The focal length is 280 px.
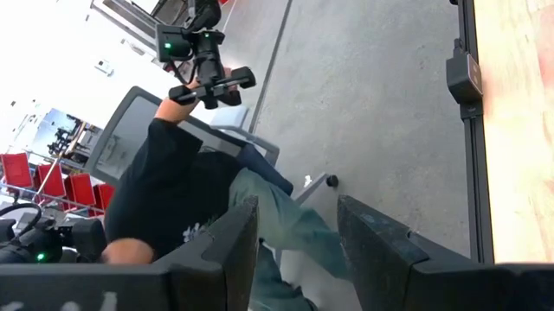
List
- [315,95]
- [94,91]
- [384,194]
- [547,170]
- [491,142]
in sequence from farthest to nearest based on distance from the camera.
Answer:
1. [94,91]
2. [315,95]
3. [384,194]
4. [491,142]
5. [547,170]

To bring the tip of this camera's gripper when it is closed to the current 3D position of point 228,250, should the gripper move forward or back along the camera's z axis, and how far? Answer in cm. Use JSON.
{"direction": "back", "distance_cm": 4.5}

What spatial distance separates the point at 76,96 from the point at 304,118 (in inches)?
80.12

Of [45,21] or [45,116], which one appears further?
[45,116]

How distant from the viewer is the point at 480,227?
0.30 meters

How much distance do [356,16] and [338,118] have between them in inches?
37.66

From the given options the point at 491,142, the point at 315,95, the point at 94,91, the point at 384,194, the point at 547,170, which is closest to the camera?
the point at 547,170

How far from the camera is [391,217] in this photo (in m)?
1.28

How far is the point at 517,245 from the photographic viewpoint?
27.6cm

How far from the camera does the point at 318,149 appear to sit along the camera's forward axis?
1.83m

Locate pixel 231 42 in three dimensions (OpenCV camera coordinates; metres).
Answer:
(-0.659, -1.749, 4.248)

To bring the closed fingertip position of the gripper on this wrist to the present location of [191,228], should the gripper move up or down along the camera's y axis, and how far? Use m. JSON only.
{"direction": "down", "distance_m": 0.128}

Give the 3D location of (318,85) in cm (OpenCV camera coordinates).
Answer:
(33.1, -55.9, 215.4)

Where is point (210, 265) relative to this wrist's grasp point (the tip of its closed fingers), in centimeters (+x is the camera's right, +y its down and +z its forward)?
(-2.3, 0.3, -5.3)

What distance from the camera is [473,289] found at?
0.147 ft

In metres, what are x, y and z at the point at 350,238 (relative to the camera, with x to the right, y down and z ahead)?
(0.025, 0.027, 0.095)

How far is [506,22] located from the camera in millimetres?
382

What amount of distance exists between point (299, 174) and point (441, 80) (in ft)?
3.16

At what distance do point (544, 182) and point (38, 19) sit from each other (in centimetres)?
324.7

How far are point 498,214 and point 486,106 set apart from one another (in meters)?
0.14

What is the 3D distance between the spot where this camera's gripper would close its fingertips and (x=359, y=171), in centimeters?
148.2

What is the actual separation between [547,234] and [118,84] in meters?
3.05

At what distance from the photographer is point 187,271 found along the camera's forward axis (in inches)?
1.62

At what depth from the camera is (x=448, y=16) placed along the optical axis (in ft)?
5.03

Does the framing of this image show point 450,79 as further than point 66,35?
No

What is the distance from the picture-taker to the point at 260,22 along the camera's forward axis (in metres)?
3.73

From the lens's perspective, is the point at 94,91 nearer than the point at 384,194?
No
